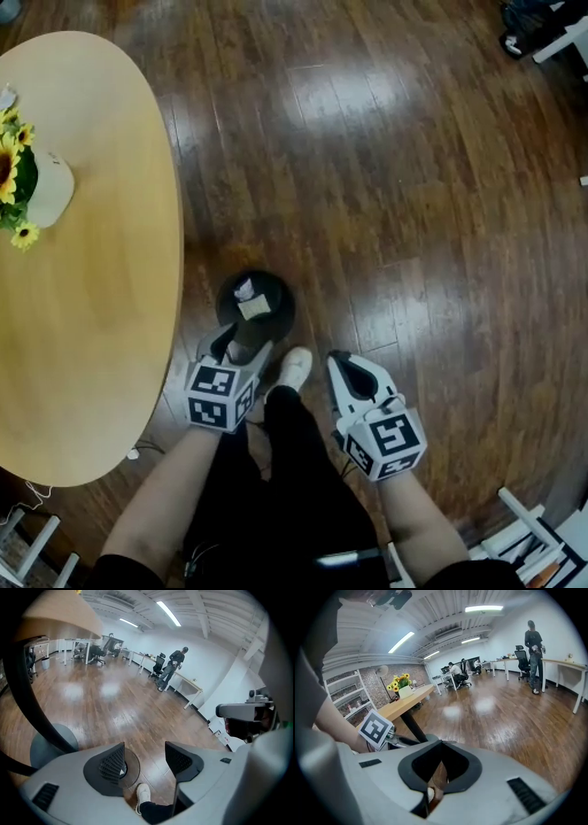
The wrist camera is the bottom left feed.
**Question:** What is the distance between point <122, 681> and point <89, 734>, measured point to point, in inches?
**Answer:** Around 54.0 inches.

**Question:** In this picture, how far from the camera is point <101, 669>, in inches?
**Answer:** Around 64.1 inches.

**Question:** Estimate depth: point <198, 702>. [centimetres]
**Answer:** Around 232.5 centimetres.

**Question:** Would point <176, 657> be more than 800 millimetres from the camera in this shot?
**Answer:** Yes.

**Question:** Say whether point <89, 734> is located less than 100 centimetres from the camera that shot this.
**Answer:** Yes.

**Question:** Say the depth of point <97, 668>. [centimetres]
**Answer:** Around 159.4 centimetres.

